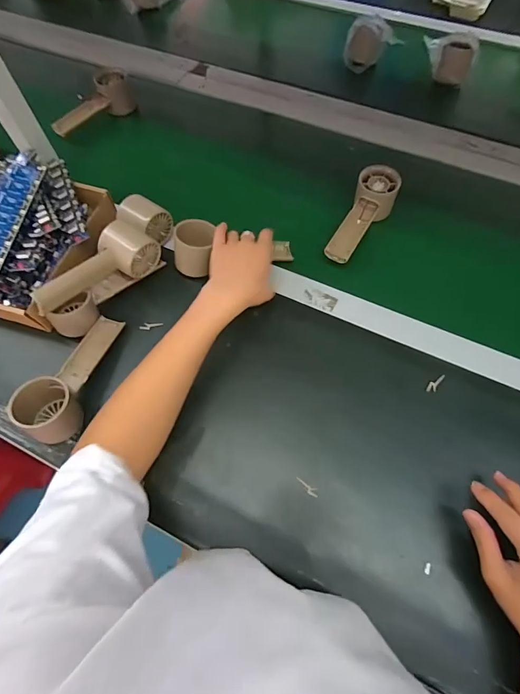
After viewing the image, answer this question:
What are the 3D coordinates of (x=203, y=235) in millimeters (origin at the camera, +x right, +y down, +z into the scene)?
(-72, -142, 483)

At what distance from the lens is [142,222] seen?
1.642ft

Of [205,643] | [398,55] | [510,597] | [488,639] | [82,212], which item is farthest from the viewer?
[398,55]

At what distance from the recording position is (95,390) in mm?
467

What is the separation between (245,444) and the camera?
436 millimetres

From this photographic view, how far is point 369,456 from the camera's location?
426 millimetres

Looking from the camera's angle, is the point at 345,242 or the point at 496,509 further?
the point at 345,242

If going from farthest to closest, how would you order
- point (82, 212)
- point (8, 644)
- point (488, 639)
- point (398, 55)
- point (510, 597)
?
point (398, 55) > point (82, 212) > point (488, 639) > point (510, 597) > point (8, 644)

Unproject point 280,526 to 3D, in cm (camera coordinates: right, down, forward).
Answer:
(2.2, 18.6, 40.4)

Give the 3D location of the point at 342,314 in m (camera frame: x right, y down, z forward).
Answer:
(0.106, -0.042, 0.487)

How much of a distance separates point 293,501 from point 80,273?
1.144 feet

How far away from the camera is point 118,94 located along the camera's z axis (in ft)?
2.196

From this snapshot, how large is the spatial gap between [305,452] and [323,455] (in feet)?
0.067

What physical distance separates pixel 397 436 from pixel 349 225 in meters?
0.280

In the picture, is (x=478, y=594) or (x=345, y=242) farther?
(x=345, y=242)

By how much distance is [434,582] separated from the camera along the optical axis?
369 millimetres

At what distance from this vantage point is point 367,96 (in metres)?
0.860

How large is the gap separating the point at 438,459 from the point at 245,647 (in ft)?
0.983

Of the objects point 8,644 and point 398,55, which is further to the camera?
point 398,55

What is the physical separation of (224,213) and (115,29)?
0.653 meters

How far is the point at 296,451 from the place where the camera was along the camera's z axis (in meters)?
0.435

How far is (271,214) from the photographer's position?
747mm

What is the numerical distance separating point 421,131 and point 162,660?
0.766 metres
